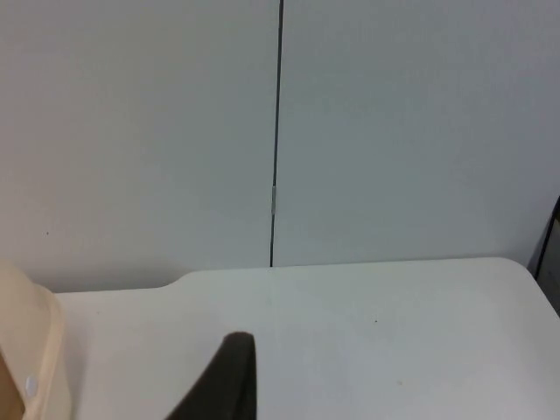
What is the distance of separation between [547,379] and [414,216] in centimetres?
25.2

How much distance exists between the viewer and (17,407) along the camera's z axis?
42.7cm

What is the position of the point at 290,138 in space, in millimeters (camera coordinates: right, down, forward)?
(13, -101, 621)

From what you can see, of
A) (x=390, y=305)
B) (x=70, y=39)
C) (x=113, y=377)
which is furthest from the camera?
(x=390, y=305)

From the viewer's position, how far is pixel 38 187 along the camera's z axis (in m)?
0.638

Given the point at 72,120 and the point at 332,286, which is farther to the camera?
the point at 332,286

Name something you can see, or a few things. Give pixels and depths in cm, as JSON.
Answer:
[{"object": "grey partition wall", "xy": [394, 132], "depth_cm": 63.1}]

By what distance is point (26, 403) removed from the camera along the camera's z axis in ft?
1.416

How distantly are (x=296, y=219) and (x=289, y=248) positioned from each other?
5.6 centimetres

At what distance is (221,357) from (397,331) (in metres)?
0.615

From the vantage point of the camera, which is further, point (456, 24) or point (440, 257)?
point (440, 257)

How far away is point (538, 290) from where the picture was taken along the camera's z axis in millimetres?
752

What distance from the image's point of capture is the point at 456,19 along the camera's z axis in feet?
1.794

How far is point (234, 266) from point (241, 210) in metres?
0.105

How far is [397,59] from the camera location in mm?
568

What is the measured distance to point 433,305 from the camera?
2.371 feet

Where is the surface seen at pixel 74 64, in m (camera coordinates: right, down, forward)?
(-0.205, -0.162, 0.540)

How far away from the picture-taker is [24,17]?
0.507 metres
